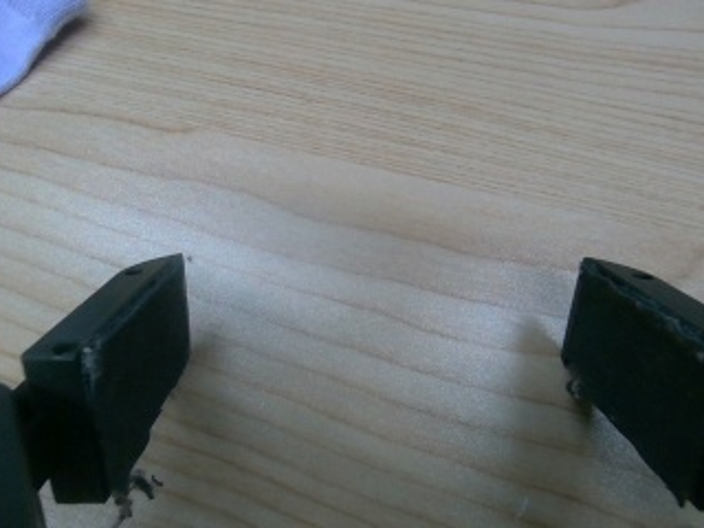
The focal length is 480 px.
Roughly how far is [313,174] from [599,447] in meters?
0.09

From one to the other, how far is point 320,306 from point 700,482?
70 millimetres

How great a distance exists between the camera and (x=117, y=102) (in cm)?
13.3

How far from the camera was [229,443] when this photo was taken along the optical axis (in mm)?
92

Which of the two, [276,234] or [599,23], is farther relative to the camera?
[599,23]

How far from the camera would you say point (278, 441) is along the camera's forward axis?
9.3 cm

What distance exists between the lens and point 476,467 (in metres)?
0.09

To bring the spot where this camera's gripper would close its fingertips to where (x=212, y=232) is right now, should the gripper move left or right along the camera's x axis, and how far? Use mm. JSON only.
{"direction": "left", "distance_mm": 37}

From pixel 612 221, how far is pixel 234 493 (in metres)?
0.11

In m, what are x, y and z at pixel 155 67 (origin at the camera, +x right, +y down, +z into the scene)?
(-0.059, -0.059, 0.141)

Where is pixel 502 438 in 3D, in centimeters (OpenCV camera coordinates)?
(2.9, 3.4, 9.5)

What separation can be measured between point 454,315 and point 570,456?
0.04 m

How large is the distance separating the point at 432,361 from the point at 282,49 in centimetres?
10.5

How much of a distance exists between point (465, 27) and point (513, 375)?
0.367ft

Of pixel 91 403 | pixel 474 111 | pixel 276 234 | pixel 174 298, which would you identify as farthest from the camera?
pixel 474 111

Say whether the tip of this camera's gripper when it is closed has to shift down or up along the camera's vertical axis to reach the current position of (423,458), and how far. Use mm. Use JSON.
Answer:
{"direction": "down", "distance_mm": 31}

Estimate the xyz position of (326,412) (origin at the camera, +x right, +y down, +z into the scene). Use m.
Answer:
(-0.005, 0.030, 0.096)

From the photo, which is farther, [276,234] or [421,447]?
[276,234]

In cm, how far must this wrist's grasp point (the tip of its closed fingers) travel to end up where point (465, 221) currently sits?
3.0

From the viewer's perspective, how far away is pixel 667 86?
0.473ft

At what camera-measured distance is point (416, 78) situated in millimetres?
142

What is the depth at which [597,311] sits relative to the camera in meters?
0.08

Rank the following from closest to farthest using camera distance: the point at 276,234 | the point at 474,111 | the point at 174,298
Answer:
the point at 174,298
the point at 276,234
the point at 474,111

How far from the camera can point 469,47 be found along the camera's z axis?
0.15m

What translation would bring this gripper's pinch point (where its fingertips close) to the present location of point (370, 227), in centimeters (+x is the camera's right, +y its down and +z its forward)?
(0.1, -1.5, 0.4)

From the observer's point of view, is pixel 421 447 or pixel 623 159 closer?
pixel 421 447

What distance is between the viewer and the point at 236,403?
96mm
